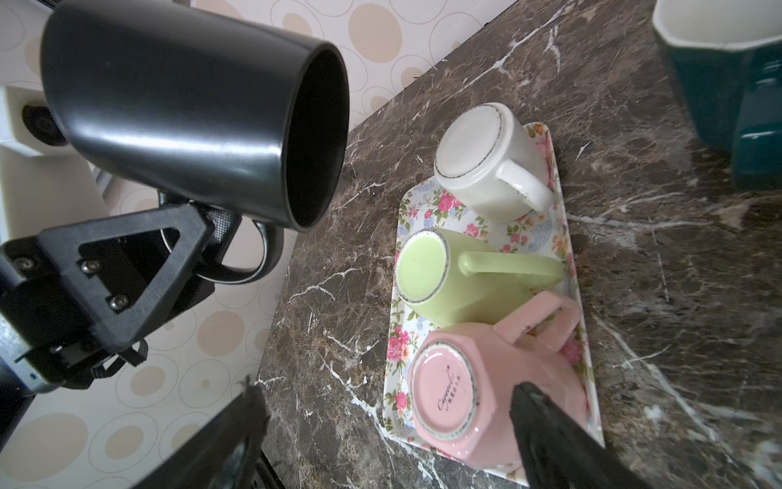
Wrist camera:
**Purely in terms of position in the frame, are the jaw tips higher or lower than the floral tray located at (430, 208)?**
Lower.

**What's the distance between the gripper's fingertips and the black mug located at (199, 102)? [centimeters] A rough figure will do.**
12 centimeters.

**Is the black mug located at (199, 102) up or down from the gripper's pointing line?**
Up.

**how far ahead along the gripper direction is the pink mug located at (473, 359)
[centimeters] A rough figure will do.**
4 centimeters.

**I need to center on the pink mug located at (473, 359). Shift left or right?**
Right.

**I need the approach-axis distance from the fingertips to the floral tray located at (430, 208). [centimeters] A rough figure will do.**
30 centimeters.

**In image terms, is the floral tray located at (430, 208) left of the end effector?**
No.

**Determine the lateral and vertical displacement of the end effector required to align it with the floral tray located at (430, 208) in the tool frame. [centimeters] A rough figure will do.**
Right by 5 centimeters and down by 4 centimeters.

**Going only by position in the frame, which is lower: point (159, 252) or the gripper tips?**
The gripper tips.

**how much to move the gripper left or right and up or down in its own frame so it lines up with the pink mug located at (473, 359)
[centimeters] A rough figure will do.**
Right by 4 centimeters and down by 3 centimeters.

